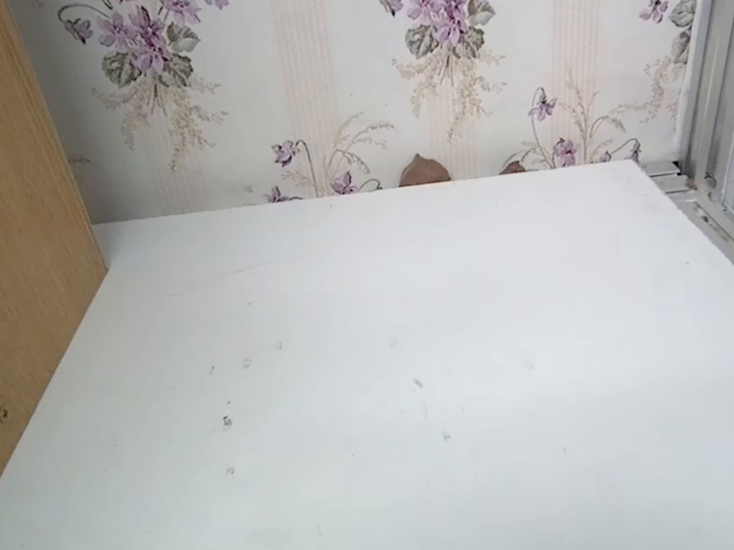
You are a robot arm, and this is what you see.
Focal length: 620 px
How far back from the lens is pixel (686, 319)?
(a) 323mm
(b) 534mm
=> (a) 323mm
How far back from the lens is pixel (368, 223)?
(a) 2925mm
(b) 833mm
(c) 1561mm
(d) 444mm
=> (d) 444mm
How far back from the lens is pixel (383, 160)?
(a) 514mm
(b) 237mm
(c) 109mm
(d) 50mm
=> (a) 514mm
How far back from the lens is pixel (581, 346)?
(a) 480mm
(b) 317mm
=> (b) 317mm
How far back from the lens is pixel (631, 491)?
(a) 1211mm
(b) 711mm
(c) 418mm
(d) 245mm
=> (d) 245mm
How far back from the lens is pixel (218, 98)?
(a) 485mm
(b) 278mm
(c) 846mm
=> (a) 485mm
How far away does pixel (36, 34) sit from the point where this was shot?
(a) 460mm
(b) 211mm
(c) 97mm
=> (a) 460mm
